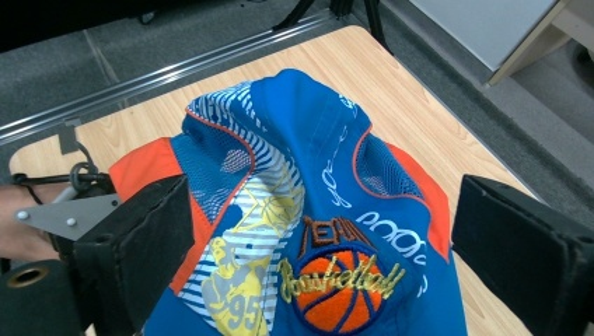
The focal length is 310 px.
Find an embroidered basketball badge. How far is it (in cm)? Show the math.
Location: (336, 283)
Opposite edges: (297, 314), (366, 239)
Apparent size = √((366 − 297)² + (314 − 239)²) = 102 px
Actual size ≈ 3.5 cm
Depth = focal length × actual size / apparent size = 310 × 3.5 / 102 = 10.6 cm
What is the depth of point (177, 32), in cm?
141.2
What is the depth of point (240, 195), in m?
0.130
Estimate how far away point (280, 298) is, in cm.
10.9
